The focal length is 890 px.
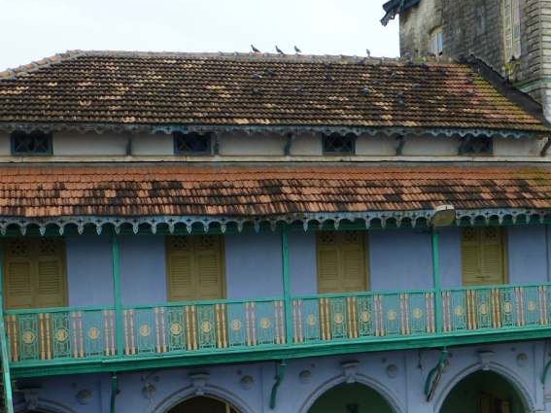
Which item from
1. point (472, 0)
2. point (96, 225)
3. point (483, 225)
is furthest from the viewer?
point (472, 0)

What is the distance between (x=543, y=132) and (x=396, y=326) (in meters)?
5.48

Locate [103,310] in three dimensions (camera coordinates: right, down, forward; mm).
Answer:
(-2788, 1703, 14606)

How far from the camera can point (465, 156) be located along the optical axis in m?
17.9

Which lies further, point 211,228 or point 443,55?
point 443,55

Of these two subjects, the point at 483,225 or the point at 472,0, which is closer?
the point at 483,225

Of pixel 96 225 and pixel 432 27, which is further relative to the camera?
pixel 432 27

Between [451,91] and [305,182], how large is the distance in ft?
16.6

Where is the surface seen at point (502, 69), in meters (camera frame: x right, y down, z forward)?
(5.30, -3.19, 20.57)

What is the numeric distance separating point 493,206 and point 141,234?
242 inches

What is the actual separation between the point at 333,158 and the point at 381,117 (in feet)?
4.23

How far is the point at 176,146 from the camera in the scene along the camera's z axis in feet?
54.5

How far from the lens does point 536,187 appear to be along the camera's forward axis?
16706mm

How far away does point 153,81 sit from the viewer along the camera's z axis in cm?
1753

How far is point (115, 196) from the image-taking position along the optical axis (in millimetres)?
14553

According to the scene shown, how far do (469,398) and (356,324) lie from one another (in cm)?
704

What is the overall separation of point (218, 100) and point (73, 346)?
5508 millimetres

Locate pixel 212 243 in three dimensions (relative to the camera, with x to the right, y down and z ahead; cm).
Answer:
(-112, 67, 1598)

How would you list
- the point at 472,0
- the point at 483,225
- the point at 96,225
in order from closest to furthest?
the point at 96,225, the point at 483,225, the point at 472,0

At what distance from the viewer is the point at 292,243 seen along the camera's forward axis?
53.6 feet

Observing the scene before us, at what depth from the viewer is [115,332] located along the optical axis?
571 inches

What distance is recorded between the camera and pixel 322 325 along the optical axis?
15.2 metres

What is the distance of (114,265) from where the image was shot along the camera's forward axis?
47.1ft
